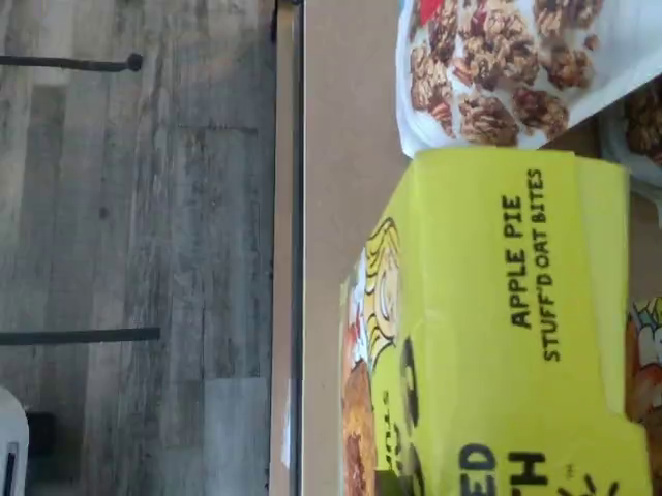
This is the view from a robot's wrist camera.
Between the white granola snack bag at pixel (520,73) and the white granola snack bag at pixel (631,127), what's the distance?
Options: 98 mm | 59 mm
98 mm
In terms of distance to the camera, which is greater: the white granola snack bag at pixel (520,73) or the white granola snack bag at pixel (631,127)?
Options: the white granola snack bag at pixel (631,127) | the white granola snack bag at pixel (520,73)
the white granola snack bag at pixel (631,127)
